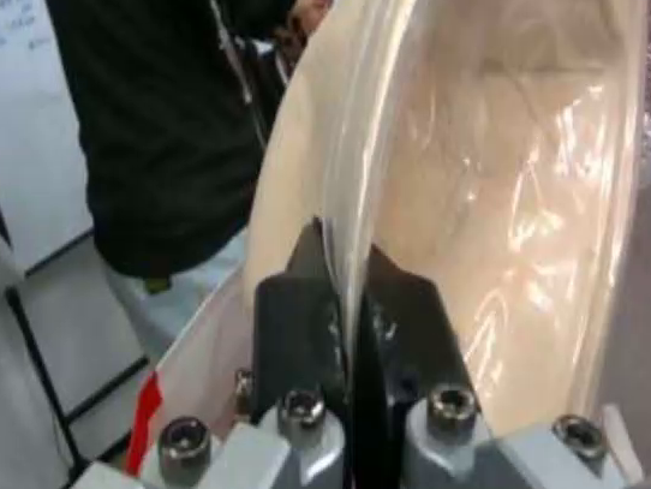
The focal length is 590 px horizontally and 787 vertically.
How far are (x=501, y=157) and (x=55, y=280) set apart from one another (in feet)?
8.91

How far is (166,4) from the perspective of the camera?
3.062 feet

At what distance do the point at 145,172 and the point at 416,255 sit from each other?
32.91 inches

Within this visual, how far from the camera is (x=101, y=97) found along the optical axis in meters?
0.94

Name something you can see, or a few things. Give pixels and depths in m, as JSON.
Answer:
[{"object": "bowl", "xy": [501, 133], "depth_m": 0.203}]

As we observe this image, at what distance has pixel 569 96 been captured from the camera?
0.672 ft

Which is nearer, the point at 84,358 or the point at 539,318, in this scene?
the point at 539,318

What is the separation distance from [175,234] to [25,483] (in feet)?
7.16

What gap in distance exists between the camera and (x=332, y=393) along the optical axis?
0.10 meters

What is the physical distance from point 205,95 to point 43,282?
194.2cm

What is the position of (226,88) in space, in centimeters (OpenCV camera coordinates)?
(-17.4, -20.3, 101.6)

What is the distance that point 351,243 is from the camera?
129 mm

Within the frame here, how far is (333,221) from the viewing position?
0.446ft

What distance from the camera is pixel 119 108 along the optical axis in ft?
3.09

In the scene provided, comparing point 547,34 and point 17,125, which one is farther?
point 17,125

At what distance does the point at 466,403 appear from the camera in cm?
9.9

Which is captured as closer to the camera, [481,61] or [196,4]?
[481,61]

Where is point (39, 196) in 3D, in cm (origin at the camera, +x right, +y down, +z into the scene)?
(-121.2, -15.3, 239.4)
